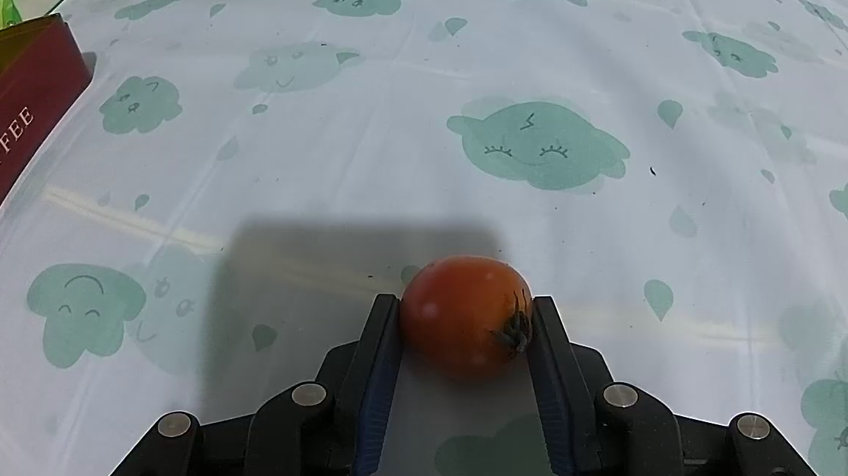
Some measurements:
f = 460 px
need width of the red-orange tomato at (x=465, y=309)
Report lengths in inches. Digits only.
1.3

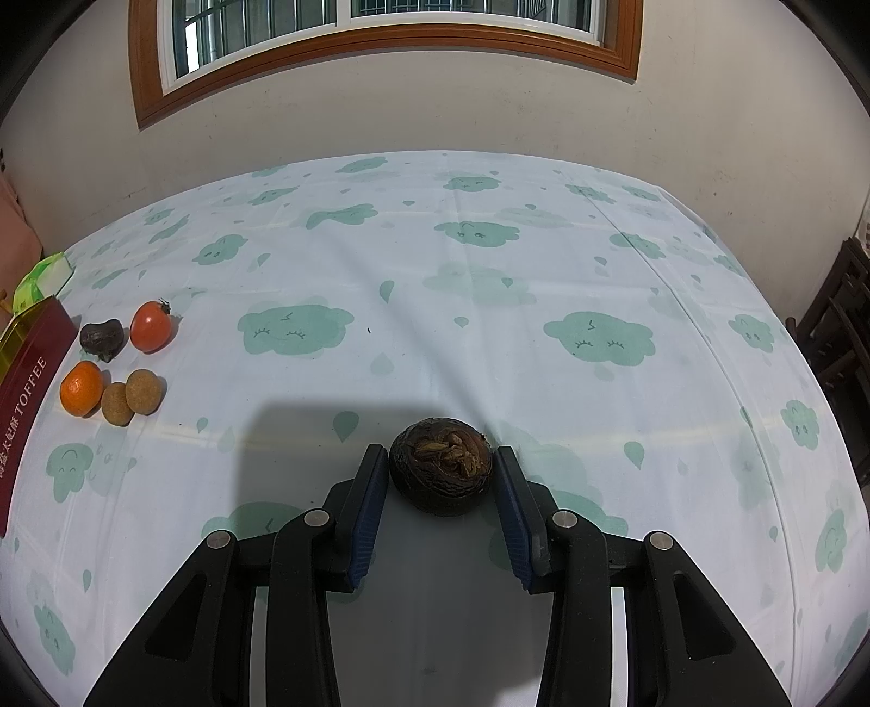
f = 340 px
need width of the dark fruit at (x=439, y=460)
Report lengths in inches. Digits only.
1.4

